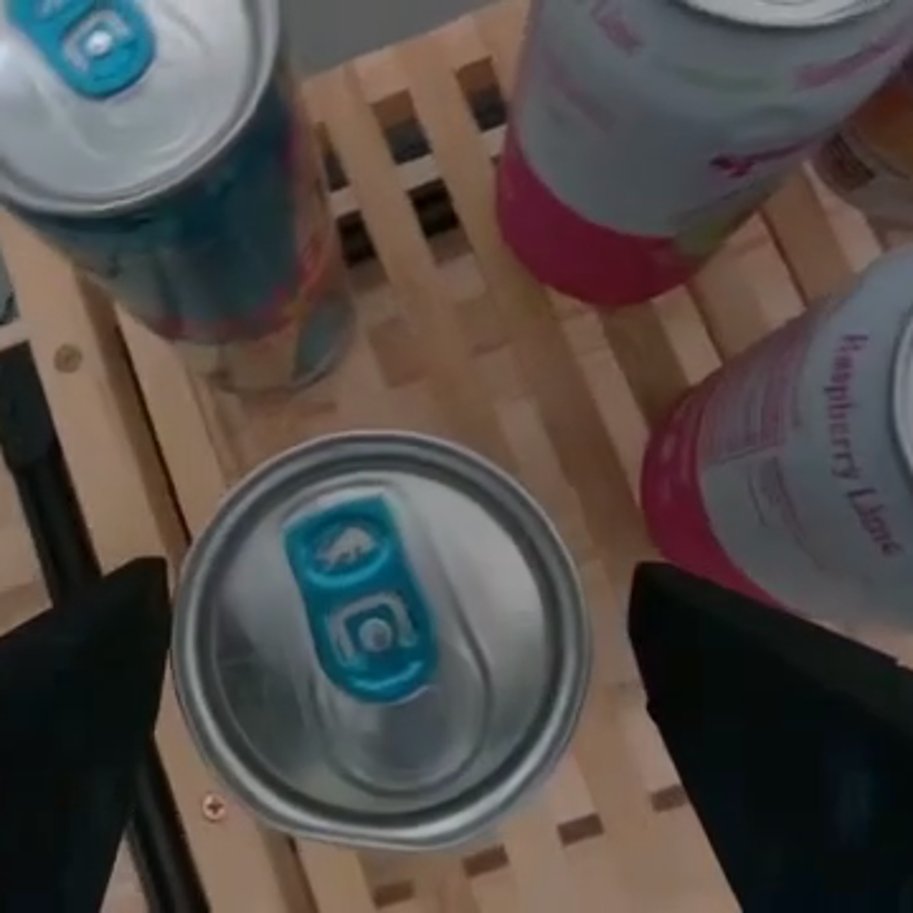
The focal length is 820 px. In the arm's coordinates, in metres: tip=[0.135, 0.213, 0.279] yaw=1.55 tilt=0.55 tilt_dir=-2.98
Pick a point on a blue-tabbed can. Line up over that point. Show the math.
Blue-tabbed can: at (381, 637)
Where the gripper would land: (418, 607)
Gap right in the picture: about -0.005 m
Gap up in the picture: about -0.004 m
Picture right, in the arm's axes = (cos(yaw), sin(yaw)) = (cos(1.55), sin(1.55)) = (0.021, 1.000)
Picture up, in the arm's axes = (-sin(yaw), cos(yaw)) = (-1.000, 0.021)
Move = gap right * picture right + gap up * picture up = -0.005 * (0.021, 1.000) + (-0.004) * (-1.000, 0.021) = (0.004, -0.005) m
New position = tip + move = (0.135, 0.213) + (0.004, -0.005) = (0.139, 0.208) m
Length of the move = sqrt(0.004^2 + (-0.005)^2) = 0.006 m
Already lined up (within 0.02 m)? 0.006 < 0.02, so yes
